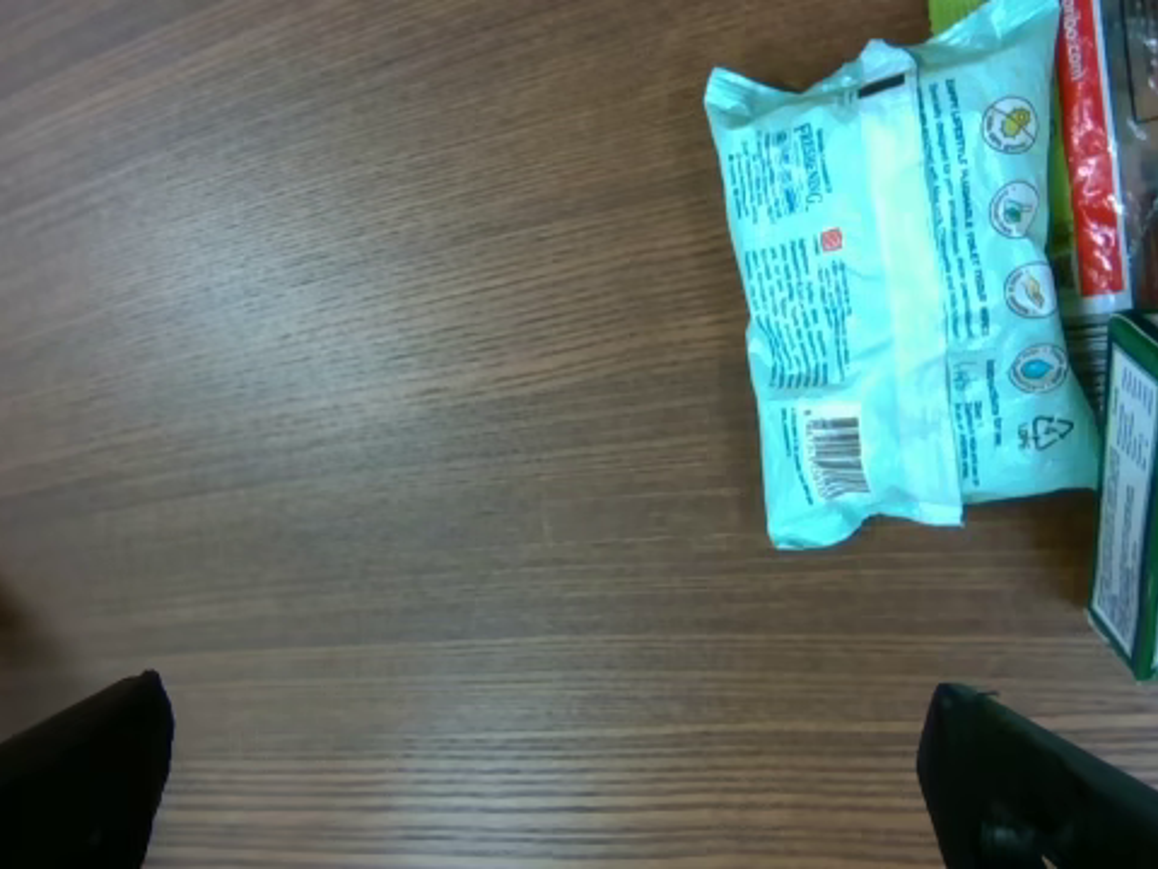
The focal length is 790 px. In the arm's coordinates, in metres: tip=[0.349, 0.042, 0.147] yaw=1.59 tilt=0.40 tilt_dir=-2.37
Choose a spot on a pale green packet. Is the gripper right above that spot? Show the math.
Pale green packet: pixel (920, 397)
Spot straight below the gripper: (687, 475)
Offset right in the image ≈ 0.061 m
Offset up in the image ≈ 0.030 m
Image right, in the arm's axes = (cos(yaw), sin(yaw)) = (cos(1.59), sin(1.59)) = (-0.019, 1.000)
Image up, in the arm's axes = (-sin(yaw), cos(yaw)) = (-1.000, -0.019)
Move = offset right × image right + offset up × image up = 0.061 × (-0.019, 1.000) + 0.030 × (-1.000, -0.019) = (-0.031, 0.060) m
Goal = tip + move = (0.349, 0.042) + (-0.031, 0.060) = (0.318, 0.102) m
Distance to move = √((-0.031)² + 0.060²) = 0.068 m
Lined up (within 0.02 m)? 0.068 ≥ 0.02, so no
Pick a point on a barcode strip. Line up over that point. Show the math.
Barcode strip: pixel (833, 445)
Spot straight below the gripper: (687, 475)
Offset right in the image ≈ 0.041 m
Offset up in the image ≈ 0.016 m
Image right, in the arm's axes = (cos(yaw), sin(yaw)) = (cos(1.59), sin(1.59)) = (-0.019, 1.000)
Image up, in the arm's axes = (-sin(yaw), cos(yaw)) = (-1.000, -0.019)
Move = offset right × image right + offset up × image up = 0.041 × (-0.019, 1.000) + 0.016 × (-1.000, -0.019) = (-0.017, 0.041) m
Goal = tip + move = (0.349, 0.042) + (-0.017, 0.041) = (0.332, 0.083) m
Distance to move = √((-0.017)² + 0.041²) = 0.044 m
Lined up before the move (within 0.02 m)? 0.044 ≥ 0.02, so no
